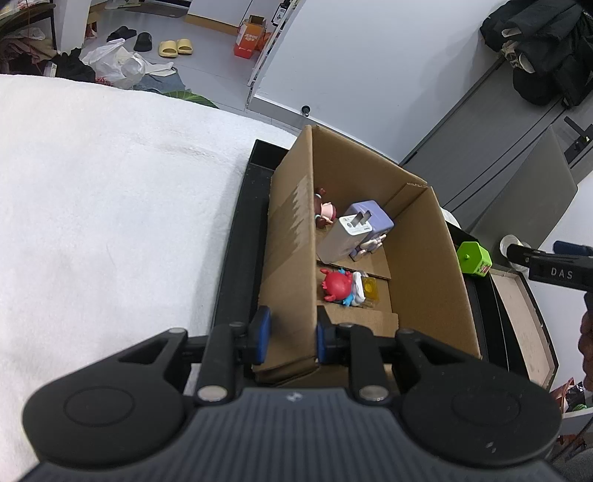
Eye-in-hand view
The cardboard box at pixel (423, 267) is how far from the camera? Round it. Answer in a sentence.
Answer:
The distance from the camera to the cardboard box at pixel (423, 267) is 26 centimetres.
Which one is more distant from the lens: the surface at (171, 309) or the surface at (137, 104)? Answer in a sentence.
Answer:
Of the pair the surface at (171, 309) and the surface at (137, 104), the one farther out is the surface at (137, 104).
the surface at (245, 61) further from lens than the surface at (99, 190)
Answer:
yes
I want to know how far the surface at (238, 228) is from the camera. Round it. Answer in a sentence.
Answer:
Relative to the camera, the surface at (238, 228) sits at a depth of 25 centimetres.
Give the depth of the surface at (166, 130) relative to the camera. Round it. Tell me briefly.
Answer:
The surface at (166, 130) is at a depth of 28 centimetres.
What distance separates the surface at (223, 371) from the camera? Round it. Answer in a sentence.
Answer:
Relative to the camera, the surface at (223, 371) sits at a depth of 7 centimetres.
